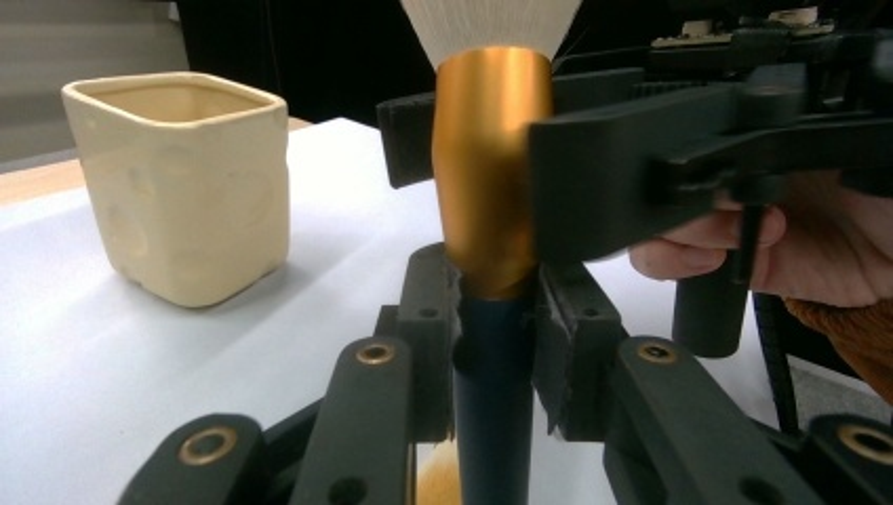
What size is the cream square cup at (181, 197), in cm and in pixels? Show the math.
Real size ≈ 13.8 cm
Edge pixels: (172, 72), (190, 309)
Apparent size = sqrt((190 - 172)^2 + (309 - 72)^2) = 238 px
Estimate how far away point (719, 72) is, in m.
0.142
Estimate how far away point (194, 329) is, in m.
0.246
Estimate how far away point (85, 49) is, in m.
1.248
